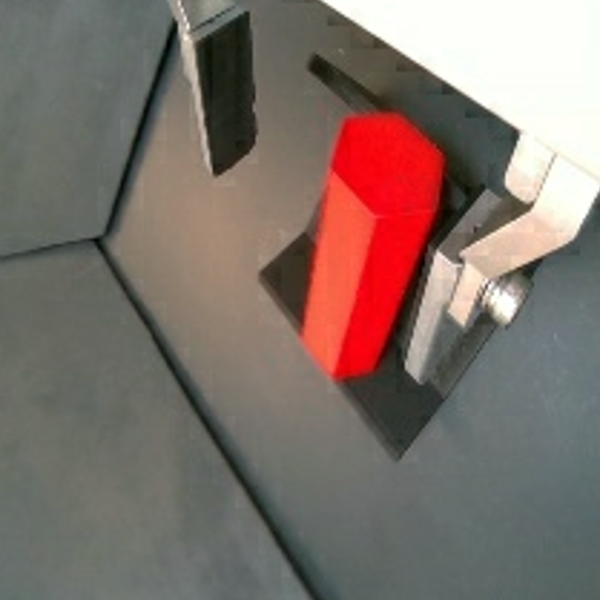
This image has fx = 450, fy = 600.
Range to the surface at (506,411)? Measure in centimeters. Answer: 24.6 centimeters.
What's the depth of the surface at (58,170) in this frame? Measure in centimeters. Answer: Close to 38.9 centimeters.
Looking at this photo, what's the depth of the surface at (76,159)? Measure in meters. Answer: It's about 0.386 meters away.
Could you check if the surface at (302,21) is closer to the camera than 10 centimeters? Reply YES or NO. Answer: NO
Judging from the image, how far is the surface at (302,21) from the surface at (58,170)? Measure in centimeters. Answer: Approximately 23.6 centimeters.
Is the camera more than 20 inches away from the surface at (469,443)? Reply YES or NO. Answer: NO
